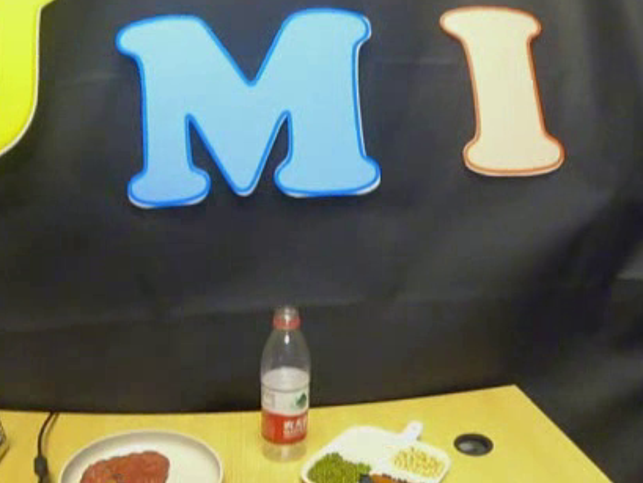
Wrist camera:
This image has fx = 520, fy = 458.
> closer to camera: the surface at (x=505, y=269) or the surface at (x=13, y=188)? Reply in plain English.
The surface at (x=13, y=188), by the look of it.
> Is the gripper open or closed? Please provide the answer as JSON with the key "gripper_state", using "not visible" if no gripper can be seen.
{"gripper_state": "not visible"}
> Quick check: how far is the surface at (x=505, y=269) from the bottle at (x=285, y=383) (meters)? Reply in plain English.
That's roughly 0.392 meters.
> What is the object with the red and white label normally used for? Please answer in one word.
Drinking
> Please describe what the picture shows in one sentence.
The picture shows a light wooden table holding a clear plastic bottle and two pale dishes of what appears to be food, set before a black backdrop decorated with large colourful letters.
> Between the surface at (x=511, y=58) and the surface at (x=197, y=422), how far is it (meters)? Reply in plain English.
approx 0.788 meters
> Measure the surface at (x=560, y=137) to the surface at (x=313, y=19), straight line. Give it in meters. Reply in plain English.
Around 0.421 meters, point to point.
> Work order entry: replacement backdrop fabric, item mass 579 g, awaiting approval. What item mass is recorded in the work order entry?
The mass is 579 g.
